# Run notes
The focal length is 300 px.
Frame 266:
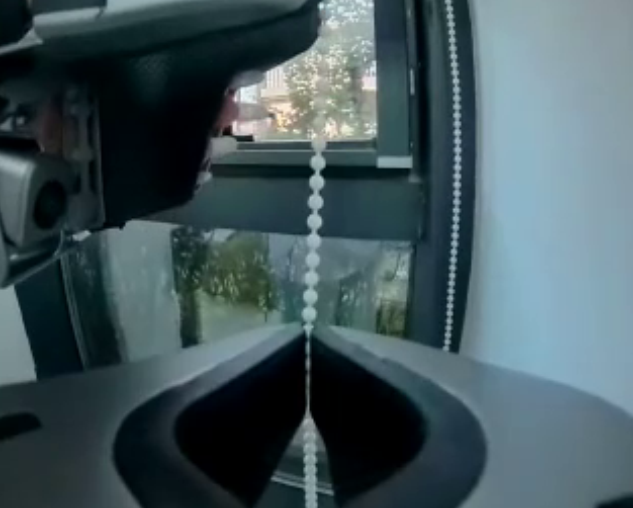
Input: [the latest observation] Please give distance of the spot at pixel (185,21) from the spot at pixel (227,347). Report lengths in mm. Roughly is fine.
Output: ~95 mm
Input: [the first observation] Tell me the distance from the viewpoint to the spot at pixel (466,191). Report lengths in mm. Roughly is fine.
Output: ~224 mm
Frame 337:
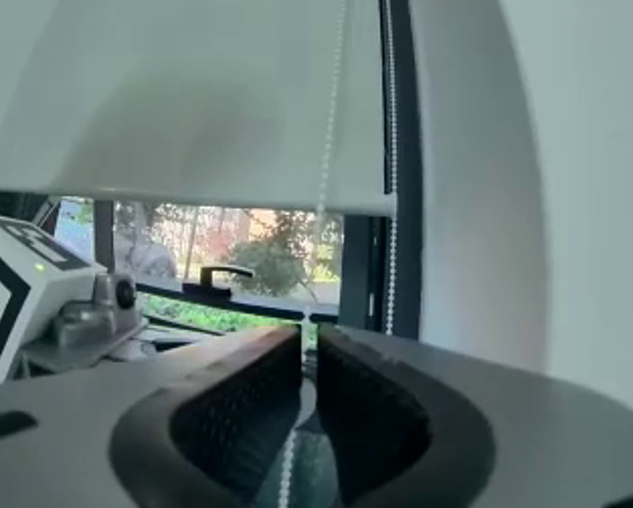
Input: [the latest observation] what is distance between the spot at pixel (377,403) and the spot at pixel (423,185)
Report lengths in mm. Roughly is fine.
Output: ~250 mm
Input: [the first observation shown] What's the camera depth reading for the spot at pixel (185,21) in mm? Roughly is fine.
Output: ~71 mm
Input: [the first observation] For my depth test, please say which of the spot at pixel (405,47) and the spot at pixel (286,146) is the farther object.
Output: the spot at pixel (286,146)
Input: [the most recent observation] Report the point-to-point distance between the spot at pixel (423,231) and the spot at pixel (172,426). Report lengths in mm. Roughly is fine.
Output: ~270 mm
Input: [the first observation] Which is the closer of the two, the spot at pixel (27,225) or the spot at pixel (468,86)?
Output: the spot at pixel (27,225)
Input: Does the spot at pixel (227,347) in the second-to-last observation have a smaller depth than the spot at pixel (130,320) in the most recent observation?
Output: yes
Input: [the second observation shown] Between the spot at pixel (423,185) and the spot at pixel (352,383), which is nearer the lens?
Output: the spot at pixel (352,383)
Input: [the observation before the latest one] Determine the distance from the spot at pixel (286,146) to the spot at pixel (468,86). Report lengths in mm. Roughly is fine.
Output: ~181 mm
